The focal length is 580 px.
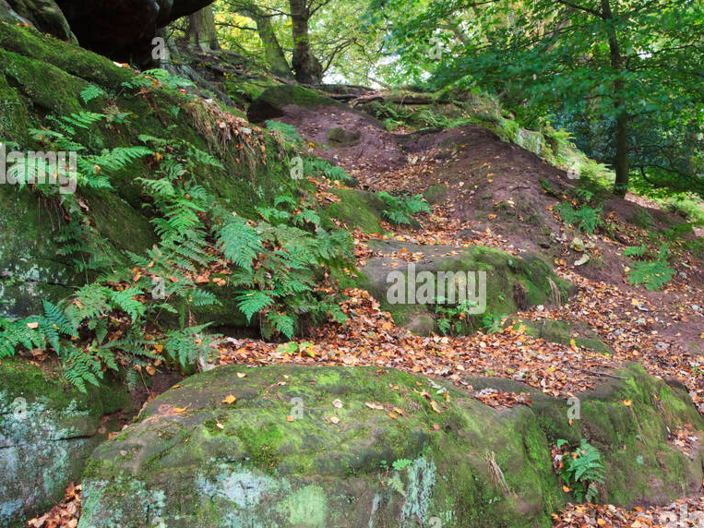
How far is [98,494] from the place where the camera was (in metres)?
3.82

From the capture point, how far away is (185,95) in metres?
7.43

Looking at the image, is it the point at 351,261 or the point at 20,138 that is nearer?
the point at 20,138

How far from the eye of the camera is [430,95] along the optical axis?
53.0 ft

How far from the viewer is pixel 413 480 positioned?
4.34 meters

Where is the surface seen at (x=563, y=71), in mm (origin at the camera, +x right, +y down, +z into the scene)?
(4167, -3740, 11441)

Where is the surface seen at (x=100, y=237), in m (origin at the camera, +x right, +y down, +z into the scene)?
(-2.21, -0.20, 5.67)

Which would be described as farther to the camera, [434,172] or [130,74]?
[434,172]

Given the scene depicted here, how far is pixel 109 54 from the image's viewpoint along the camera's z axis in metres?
10.3

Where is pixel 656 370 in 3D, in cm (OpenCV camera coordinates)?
(436, 151, 773)

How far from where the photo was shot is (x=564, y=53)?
1135 centimetres

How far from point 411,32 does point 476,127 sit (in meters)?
2.73

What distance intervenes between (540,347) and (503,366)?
1.01 m

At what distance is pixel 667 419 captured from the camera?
21.8 ft

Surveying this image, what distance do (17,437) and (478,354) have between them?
15.3 ft

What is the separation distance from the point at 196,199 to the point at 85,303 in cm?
190

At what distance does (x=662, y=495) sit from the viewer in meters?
5.71

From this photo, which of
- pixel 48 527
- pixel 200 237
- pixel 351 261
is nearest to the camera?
pixel 48 527

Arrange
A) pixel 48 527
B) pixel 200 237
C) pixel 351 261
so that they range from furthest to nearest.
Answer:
1. pixel 351 261
2. pixel 200 237
3. pixel 48 527

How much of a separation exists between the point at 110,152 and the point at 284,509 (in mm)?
3879

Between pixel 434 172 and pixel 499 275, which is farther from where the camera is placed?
pixel 434 172

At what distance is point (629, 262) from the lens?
10737mm

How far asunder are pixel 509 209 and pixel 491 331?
387cm
